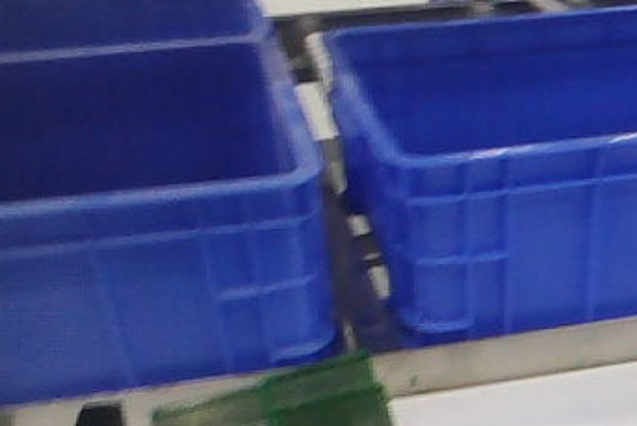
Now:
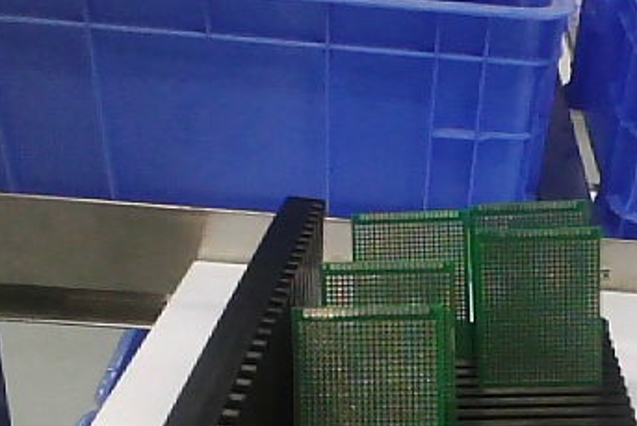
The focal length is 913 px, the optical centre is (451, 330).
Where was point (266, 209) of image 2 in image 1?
[70, 396]
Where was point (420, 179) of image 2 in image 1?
[215, 339]
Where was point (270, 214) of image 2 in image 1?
[73, 409]
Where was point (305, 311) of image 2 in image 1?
out of view
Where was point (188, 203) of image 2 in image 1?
out of view
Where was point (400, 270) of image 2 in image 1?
out of view
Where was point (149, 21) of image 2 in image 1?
out of view
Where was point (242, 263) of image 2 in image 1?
out of view
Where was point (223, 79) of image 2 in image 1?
out of view
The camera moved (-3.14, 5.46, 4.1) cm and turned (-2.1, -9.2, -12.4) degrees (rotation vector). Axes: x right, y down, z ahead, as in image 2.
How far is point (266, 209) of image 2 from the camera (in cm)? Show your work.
Match in image 1: (70, 396)
Lens distortion: small
Without the rotation = (70, 396) rotated by (2.1, 9.2, 12.4) degrees = (230, 296)
Disparity in y = 296 - 209 = 87 px
Pixels from centre = 296 - 330 = -34 px
Depth = (focal length * move down - pixels from centre * move ahead) / disparity = (913 * 5.46 - (-34) * 4.1) / 87 = (4984.98 - (-139.4)) / 87 = 5124.38 / 87 = 58.9 cm
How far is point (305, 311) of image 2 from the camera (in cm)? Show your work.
Match in image 1: out of view, so can't triangulate
Estimated depth ~ 35.8 cm
